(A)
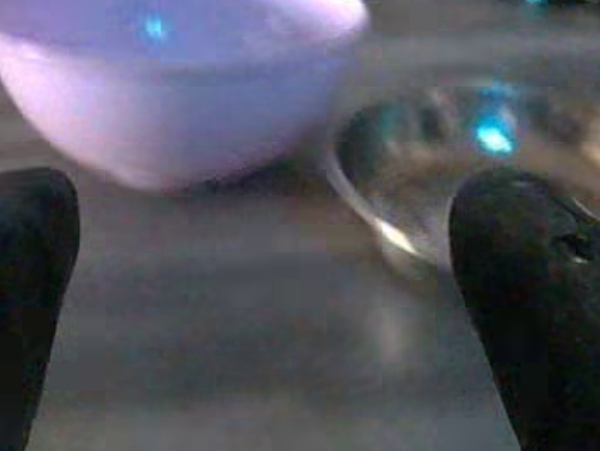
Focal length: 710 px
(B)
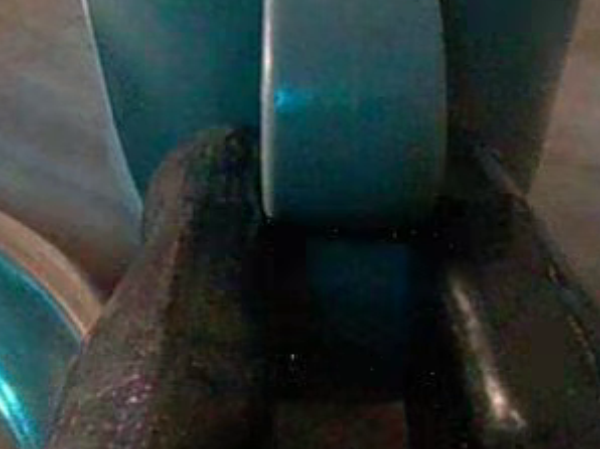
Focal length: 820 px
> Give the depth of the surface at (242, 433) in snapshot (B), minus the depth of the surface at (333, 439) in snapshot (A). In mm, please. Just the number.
-129
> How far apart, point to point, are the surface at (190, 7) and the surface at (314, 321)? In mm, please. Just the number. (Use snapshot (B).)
42
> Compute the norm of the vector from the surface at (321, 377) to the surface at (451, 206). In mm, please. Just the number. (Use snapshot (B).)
21
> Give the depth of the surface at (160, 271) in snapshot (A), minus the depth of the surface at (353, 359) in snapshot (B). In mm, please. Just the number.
164
